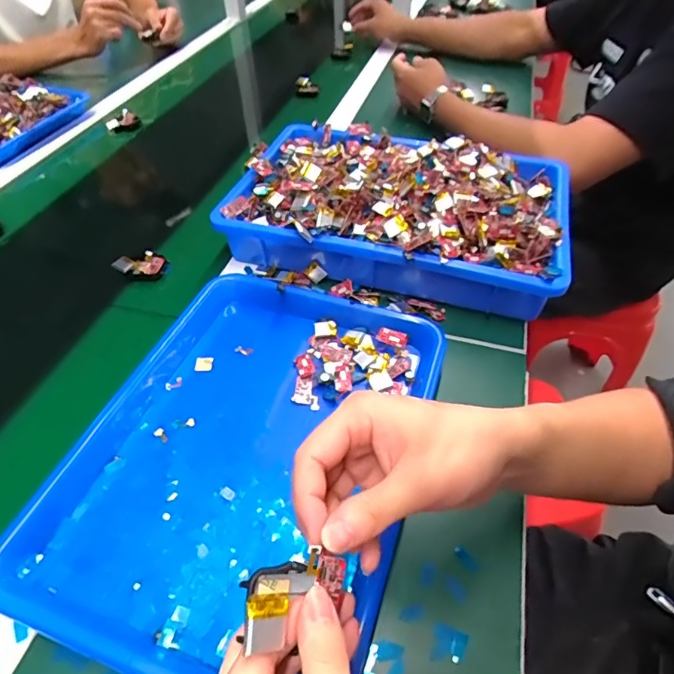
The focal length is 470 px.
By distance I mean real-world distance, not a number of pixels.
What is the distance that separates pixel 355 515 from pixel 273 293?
29.3cm

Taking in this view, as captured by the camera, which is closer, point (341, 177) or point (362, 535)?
point (362, 535)

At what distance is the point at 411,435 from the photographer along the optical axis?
0.240m

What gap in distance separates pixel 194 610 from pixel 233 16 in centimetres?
128.7

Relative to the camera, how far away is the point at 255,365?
444mm

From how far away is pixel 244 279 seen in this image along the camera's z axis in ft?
1.590

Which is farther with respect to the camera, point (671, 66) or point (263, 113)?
point (263, 113)

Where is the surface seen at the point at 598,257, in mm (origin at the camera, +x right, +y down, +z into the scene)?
(443, -134, 792)

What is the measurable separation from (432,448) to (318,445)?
0.190 feet

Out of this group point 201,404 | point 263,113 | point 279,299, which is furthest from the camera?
point 263,113

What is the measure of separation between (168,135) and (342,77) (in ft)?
1.683

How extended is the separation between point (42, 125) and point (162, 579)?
752 millimetres

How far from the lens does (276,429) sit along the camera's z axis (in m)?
0.397

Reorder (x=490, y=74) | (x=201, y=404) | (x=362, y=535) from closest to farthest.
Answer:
1. (x=362, y=535)
2. (x=201, y=404)
3. (x=490, y=74)

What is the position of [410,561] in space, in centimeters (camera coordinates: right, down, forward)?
(5.3, 16.1, 33.6)

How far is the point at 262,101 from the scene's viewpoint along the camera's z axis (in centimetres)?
136.1

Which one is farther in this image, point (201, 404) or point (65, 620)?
point (201, 404)

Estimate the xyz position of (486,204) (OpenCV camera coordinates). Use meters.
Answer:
(0.152, -0.135, 0.477)

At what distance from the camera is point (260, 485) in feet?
1.187

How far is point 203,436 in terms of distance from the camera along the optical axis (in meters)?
0.392

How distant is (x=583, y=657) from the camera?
0.380m

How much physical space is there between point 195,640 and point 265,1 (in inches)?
97.53

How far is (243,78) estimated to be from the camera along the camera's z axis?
1.277 metres
